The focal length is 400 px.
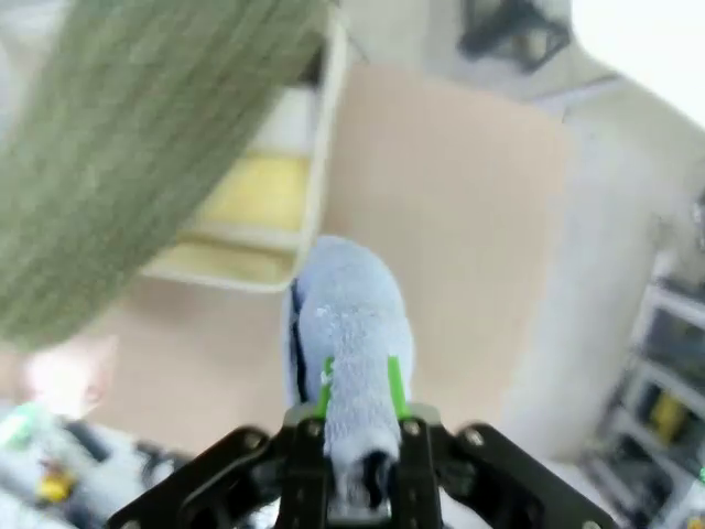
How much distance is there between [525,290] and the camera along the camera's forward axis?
526 millimetres

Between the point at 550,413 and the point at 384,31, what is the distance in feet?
5.94

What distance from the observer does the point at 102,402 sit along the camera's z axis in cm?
51.5

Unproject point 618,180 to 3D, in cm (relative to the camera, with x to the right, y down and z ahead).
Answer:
(117.0, -41.2, 145.6)

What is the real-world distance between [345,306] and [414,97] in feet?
1.25

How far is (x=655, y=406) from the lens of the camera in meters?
1.51

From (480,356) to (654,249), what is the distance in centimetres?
165.2

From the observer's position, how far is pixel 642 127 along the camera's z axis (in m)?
1.41

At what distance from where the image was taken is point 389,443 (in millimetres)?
96

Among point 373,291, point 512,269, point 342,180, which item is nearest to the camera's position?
point 373,291

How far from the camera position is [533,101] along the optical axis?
122.2 centimetres

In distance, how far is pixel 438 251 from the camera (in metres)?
0.50

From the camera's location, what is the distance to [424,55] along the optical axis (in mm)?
1291

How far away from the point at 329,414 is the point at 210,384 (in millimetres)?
466

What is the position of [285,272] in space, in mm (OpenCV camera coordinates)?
(-60, -1, 356)

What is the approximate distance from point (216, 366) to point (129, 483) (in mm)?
520

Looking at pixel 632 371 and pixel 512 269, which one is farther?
pixel 632 371

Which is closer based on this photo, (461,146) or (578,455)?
(461,146)

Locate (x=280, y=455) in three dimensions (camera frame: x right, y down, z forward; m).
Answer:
(-0.020, 0.049, 0.099)

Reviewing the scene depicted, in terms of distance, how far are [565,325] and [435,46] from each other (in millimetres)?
1267

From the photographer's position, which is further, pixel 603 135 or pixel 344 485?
pixel 603 135

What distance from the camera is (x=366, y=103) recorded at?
45.2cm

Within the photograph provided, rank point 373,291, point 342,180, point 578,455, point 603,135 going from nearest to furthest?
point 373,291 → point 342,180 → point 603,135 → point 578,455
